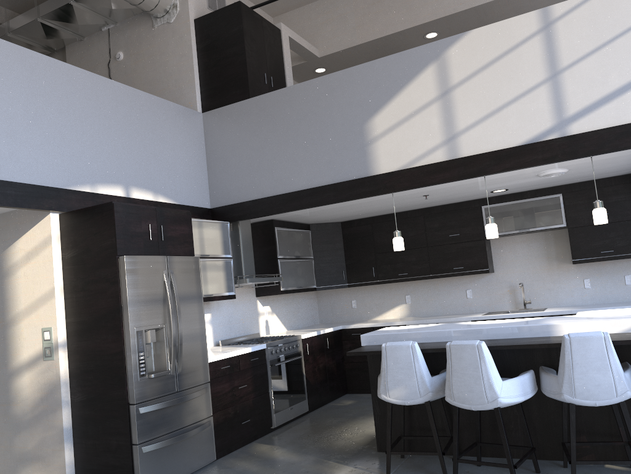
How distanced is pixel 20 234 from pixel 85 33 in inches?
144

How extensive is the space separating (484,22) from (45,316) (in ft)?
20.4

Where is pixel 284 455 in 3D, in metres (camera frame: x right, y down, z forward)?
(-0.27, 1.79, 4.68)

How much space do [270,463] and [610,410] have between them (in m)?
2.58

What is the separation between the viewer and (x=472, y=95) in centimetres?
478

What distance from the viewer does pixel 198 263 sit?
4791 mm

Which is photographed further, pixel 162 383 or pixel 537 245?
pixel 537 245

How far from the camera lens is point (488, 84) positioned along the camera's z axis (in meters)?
4.72

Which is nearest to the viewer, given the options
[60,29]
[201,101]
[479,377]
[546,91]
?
[479,377]

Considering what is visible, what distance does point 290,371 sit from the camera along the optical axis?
5.91 meters

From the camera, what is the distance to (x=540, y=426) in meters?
3.92

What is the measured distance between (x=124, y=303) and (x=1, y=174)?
51.2 inches

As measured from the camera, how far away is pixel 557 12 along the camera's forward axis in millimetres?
4476

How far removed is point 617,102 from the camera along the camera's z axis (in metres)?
4.26

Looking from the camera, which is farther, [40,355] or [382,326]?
[382,326]

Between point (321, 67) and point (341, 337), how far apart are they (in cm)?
392

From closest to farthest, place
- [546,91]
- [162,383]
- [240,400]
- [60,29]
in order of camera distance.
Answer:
1. [162,383]
2. [546,91]
3. [240,400]
4. [60,29]

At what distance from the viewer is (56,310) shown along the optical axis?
4.27 meters

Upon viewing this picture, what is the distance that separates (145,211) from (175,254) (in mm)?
464

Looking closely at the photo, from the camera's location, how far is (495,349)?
3.70 m

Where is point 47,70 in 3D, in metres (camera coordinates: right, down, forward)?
(-2.19, -1.43, 4.46)

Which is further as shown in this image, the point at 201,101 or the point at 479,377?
the point at 201,101

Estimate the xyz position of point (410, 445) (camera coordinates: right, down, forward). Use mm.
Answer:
(756, 1595, 4368)
